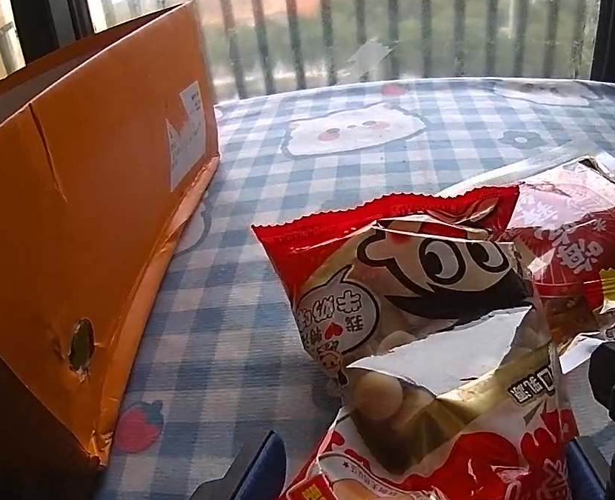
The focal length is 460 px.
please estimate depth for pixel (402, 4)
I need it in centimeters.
172.7
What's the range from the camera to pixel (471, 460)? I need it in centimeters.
8.7
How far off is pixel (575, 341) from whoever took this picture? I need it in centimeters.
13.9
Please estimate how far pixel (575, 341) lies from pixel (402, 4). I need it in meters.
1.945
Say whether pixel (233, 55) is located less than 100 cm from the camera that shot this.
nope
